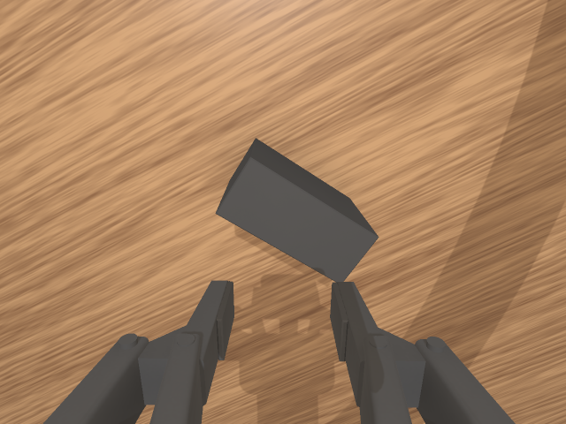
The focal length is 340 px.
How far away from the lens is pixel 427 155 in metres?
0.282

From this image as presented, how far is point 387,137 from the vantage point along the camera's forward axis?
10.84 inches

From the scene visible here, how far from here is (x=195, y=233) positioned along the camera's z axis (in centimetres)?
29.7

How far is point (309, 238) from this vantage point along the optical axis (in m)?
0.211

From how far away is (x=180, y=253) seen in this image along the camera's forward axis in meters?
0.303

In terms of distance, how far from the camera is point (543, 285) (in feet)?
1.078

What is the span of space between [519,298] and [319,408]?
23.2 centimetres

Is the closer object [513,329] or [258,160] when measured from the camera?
[258,160]

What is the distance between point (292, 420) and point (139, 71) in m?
0.371

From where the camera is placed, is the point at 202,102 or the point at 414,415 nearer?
the point at 202,102

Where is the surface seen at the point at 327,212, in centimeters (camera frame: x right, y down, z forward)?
(2.7, 0.0, 20.6)

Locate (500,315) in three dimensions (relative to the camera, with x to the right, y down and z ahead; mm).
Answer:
(215, 102, 338)

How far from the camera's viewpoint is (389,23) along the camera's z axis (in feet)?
0.814

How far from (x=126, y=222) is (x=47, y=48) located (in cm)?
13.8

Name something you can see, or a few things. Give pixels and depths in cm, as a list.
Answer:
- box [296,213]: 20.5 cm

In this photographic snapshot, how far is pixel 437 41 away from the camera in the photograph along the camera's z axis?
0.830ft

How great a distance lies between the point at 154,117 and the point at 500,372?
420 millimetres

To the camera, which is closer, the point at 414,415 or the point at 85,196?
the point at 85,196
